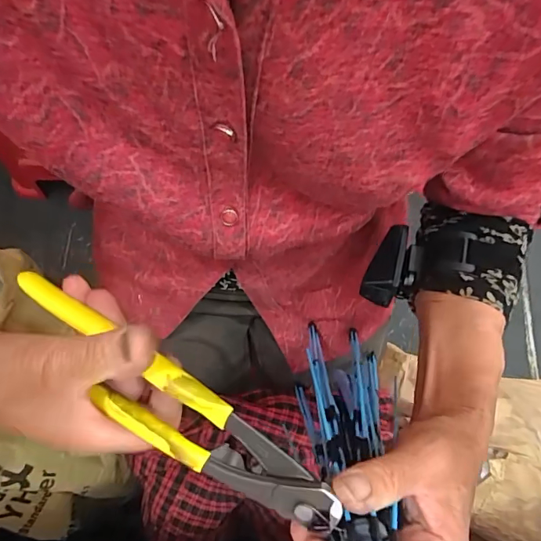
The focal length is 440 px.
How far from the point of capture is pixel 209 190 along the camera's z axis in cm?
30.8

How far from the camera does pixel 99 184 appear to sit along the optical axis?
0.273 meters

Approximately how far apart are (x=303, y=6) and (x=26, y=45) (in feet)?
0.425

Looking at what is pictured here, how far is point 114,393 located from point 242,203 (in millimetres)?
157

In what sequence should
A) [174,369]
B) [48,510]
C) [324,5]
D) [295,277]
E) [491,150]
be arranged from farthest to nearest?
[48,510]
[295,277]
[491,150]
[174,369]
[324,5]

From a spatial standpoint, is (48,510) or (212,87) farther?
(48,510)

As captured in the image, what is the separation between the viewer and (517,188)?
1.028 feet

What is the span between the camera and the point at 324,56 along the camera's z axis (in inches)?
8.19

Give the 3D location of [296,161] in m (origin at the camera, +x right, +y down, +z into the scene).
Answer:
(0.014, -0.056, 0.268)

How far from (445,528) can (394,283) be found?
0.190 metres

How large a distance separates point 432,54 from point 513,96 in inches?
2.09

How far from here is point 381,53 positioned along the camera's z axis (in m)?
0.216

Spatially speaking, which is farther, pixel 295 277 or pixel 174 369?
pixel 295 277

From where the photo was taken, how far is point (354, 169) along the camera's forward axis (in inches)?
10.76

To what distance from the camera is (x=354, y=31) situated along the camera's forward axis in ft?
0.661

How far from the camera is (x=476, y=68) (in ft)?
0.738

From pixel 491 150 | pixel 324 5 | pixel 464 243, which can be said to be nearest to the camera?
pixel 324 5

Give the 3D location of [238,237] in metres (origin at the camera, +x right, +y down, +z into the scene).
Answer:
(-0.024, -0.019, 0.338)

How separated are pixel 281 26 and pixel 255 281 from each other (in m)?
0.280

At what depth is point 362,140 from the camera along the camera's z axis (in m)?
0.258

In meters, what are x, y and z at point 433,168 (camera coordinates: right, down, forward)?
(0.097, -0.055, 0.285)

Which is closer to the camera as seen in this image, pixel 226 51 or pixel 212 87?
pixel 226 51

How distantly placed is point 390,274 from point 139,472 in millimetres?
386
